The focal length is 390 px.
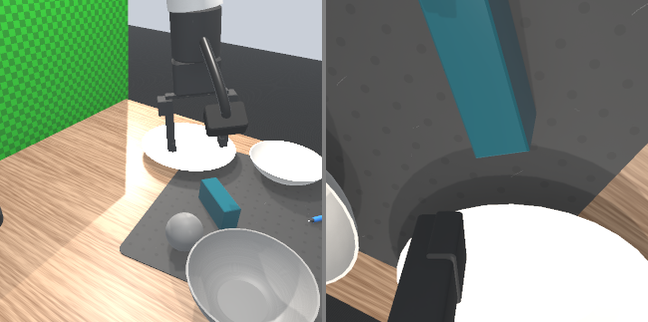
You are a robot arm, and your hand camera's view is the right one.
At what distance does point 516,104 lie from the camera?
8.71 inches

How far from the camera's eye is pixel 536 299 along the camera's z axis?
1.305ft

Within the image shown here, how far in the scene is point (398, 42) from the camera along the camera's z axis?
267 mm

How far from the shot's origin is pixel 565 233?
1.083 ft

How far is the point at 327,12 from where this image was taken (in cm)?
26.4

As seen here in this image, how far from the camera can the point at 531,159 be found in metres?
0.303
